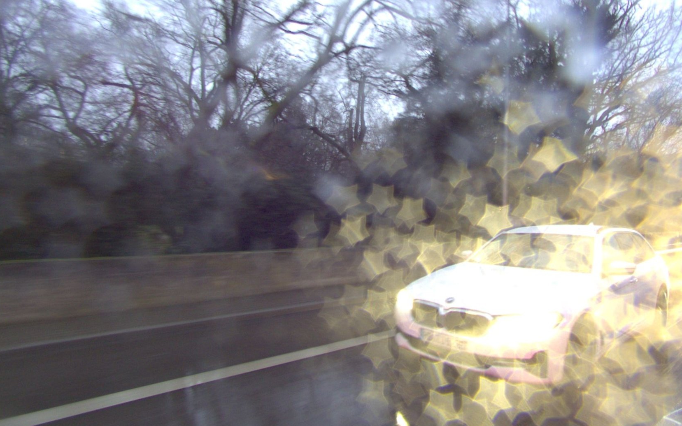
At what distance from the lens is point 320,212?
32.7ft

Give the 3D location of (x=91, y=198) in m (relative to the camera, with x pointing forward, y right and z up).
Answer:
(6.95, -4.18, 0.24)

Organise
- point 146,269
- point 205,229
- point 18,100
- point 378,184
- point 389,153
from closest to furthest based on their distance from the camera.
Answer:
point 146,269, point 205,229, point 389,153, point 378,184, point 18,100

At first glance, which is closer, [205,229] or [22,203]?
[22,203]

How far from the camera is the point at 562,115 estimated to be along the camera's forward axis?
52.7ft

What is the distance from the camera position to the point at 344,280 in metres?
8.64

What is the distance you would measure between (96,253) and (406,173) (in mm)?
8181

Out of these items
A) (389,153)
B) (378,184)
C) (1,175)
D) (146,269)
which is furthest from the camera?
(378,184)

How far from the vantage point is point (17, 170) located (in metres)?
6.53

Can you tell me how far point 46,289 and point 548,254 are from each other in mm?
7210

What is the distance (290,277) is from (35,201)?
4.26 meters

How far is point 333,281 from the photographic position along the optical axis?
8.47m

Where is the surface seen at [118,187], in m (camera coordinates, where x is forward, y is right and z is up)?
(7.26, -3.91, 0.43)

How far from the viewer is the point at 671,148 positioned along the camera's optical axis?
27652 millimetres

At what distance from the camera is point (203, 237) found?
362 inches

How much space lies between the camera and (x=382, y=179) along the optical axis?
12.6 meters

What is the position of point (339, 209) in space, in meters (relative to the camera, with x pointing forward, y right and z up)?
(10.05, -0.04, 0.10)

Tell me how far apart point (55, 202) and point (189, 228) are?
279cm

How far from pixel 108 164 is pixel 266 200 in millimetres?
3082

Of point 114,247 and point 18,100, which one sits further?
point 18,100

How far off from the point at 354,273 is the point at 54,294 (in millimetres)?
5295

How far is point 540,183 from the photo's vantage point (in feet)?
52.5

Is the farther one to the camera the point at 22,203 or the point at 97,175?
the point at 97,175
